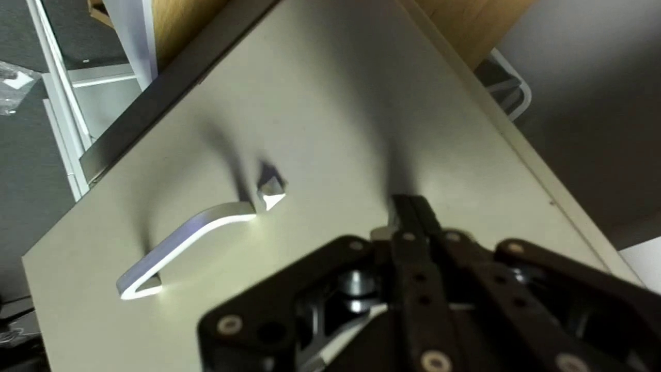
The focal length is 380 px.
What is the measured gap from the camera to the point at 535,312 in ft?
0.282

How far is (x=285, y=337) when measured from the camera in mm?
87

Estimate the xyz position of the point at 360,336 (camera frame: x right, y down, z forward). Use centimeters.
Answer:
(0.6, 3.4, 8.7)

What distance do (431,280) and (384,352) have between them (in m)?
0.024

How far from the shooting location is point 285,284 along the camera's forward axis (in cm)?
10.0

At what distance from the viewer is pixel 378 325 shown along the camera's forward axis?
0.295 ft

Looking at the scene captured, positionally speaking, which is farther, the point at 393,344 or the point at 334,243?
the point at 334,243

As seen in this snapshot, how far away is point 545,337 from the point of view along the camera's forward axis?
0.076 meters

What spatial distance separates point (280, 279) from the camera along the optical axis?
0.335 ft

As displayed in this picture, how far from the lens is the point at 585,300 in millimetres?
102

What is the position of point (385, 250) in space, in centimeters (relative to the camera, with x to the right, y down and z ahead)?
(1.8, 2.1, 12.7)

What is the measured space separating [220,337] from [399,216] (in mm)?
84

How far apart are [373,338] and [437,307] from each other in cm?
1.6

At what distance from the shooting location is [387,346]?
0.083 m

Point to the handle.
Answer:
(186, 240)

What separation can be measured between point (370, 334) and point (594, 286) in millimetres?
64

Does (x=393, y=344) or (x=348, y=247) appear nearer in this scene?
(x=393, y=344)
